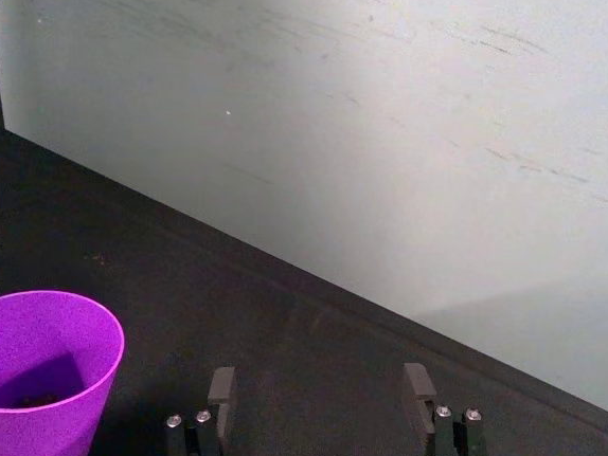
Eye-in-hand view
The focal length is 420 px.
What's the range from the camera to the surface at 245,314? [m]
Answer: approximately 0.341 meters
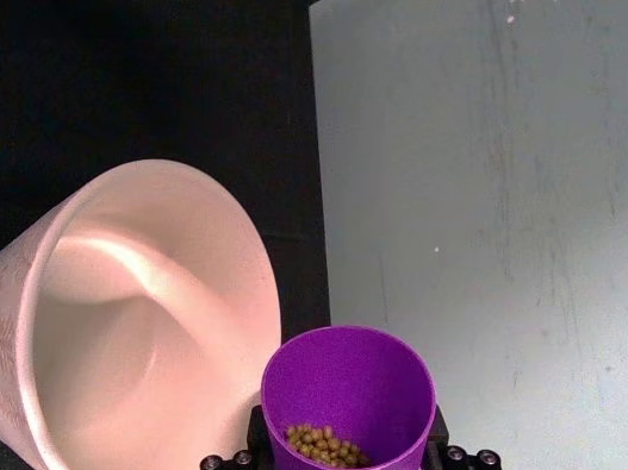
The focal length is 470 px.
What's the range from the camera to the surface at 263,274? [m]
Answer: approximately 0.235 meters
